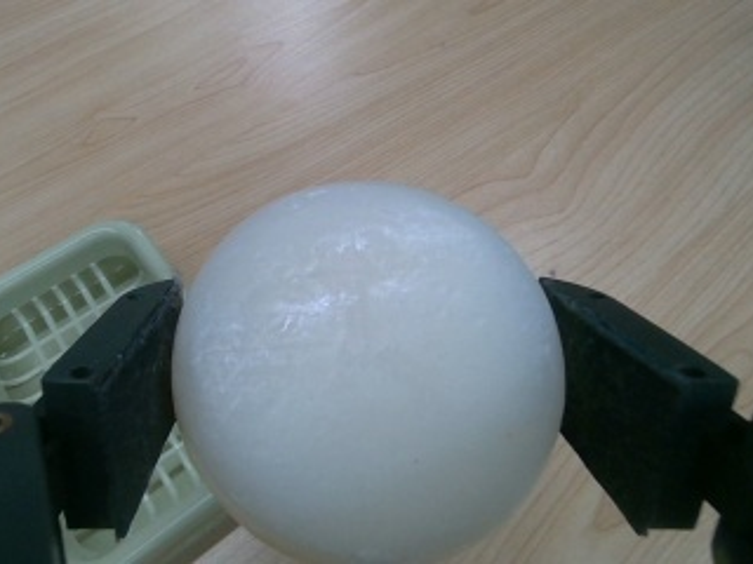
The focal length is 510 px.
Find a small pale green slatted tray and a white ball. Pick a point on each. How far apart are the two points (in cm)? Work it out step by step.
Small pale green slatted tray: pixel (22, 320), depth ≈ 20.5 cm
White ball: pixel (368, 365), depth ≈ 7.1 cm
Offset in the image plane ≈ 12.2 cm
Depth offset = 20.5 - 7.1 = 13.4 cm
Total distance = √(offset in the image plane² + depth offset²) = √(12.2² + 13.4²) = 18.1 cm
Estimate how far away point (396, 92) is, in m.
0.28
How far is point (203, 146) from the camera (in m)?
0.27
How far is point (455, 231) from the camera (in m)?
0.08
